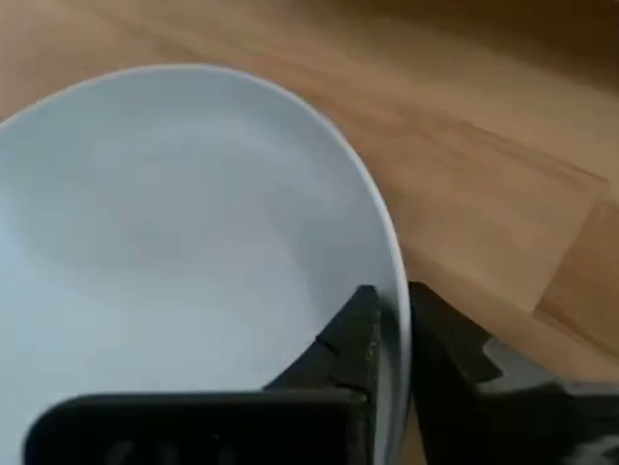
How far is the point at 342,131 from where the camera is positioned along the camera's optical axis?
0.130 m

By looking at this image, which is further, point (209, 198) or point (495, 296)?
point (209, 198)

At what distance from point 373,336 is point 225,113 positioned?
90mm

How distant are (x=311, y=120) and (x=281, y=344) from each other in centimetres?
6.4

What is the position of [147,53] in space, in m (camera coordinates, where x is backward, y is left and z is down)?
(-0.176, 0.065, -0.072)

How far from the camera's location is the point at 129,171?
0.149 metres

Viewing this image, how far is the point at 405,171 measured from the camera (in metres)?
0.119

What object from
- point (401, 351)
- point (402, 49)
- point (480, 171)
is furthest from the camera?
point (402, 49)

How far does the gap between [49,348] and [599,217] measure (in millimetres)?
165

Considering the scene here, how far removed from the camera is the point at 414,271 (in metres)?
0.107

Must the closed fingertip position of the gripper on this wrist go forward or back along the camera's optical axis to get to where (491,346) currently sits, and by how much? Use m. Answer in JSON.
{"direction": "back", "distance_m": 0.038}

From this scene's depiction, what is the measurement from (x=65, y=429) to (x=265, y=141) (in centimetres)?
10.3

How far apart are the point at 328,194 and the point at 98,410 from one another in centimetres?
8.7

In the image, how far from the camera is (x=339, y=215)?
0.114 meters

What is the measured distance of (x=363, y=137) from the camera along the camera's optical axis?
0.419 feet

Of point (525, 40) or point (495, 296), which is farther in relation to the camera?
point (525, 40)

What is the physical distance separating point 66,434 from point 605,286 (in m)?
0.104

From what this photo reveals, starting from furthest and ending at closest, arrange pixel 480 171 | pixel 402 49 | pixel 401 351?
pixel 402 49, pixel 480 171, pixel 401 351

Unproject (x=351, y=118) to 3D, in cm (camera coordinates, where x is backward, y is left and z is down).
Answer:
(-13.2, -1.4, -3.6)

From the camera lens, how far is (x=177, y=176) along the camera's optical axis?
145mm

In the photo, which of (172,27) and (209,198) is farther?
(172,27)

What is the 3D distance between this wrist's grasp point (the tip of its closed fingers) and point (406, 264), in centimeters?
1.1

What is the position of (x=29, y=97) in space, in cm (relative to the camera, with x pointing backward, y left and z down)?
(-19.0, 11.8, -5.7)

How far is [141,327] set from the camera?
139mm

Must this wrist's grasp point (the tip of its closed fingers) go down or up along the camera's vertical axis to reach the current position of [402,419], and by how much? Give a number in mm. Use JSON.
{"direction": "down", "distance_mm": 22}

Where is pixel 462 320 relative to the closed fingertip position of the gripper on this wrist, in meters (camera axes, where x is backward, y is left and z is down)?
(0.027, -0.008, -0.001)

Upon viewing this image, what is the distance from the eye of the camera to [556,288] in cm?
9.4
